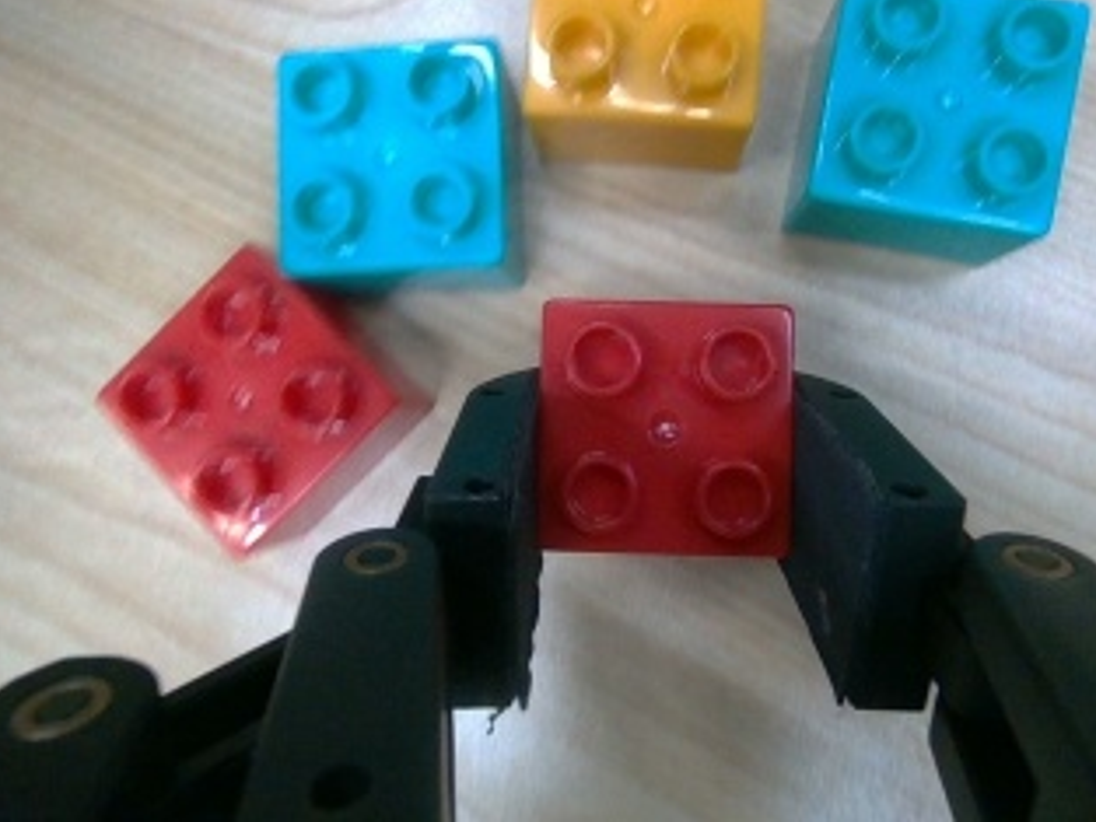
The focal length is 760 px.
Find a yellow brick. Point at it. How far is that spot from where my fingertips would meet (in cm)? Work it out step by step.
Where the fingertips would meet: at (643, 445), depth ~ 11.2 cm
Yellow brick: at (642, 47), depth ~ 10.2 cm
Forward = object depth - fingertip depth = 10.2 - 11.2 = -1.0 cm
Right of the fingertips ~ -0.1 cm
Down from the fingertips ~ -5.4 cm
Distance = sqrt(forward**2 + right**2 + down**2) = sqrt((-1.0)**2 + (-0.1)**2 + (-5.4)**2) = 5.5 cm
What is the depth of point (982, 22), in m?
0.099
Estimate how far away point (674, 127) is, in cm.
10.5
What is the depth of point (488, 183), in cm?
10.4
